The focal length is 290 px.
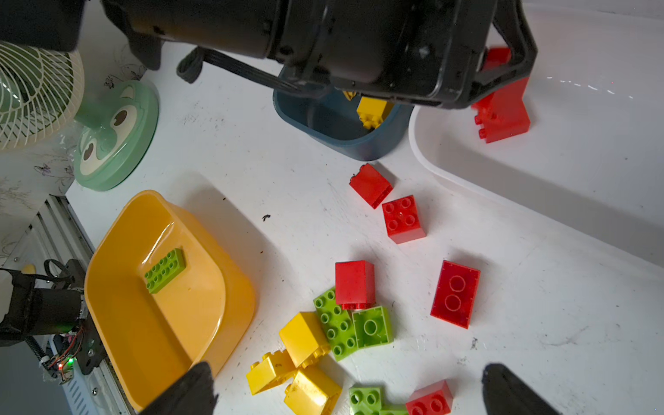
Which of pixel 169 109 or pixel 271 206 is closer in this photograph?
pixel 271 206

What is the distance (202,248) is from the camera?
32.2cm

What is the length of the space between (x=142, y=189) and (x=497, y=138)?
54.6 centimetres

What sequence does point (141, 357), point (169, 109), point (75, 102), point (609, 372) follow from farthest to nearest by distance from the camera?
point (169, 109)
point (75, 102)
point (141, 357)
point (609, 372)

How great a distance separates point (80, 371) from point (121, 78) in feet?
1.773

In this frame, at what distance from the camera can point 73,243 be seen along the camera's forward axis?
544 millimetres

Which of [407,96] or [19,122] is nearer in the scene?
[407,96]

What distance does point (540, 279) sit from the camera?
24.6cm

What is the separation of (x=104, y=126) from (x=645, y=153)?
30.20 inches

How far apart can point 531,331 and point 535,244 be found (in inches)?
2.74

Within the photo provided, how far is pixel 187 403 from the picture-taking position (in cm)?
8.2

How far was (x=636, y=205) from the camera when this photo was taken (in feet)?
0.754

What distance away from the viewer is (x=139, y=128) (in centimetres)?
53.1

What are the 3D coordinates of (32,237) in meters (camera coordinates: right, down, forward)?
(-0.633, 0.059, 0.629)

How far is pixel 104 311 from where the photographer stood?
0.378 meters

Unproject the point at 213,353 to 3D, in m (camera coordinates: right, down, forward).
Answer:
(-0.124, 0.144, 0.306)

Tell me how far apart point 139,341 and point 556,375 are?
17.61 inches

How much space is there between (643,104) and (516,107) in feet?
0.331

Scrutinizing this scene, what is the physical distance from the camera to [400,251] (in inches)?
11.92

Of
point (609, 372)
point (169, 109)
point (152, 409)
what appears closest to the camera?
point (152, 409)

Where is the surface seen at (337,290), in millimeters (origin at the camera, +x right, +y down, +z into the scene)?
(6, 77, 286)

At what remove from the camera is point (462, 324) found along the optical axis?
0.245 m

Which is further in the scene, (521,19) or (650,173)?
(650,173)
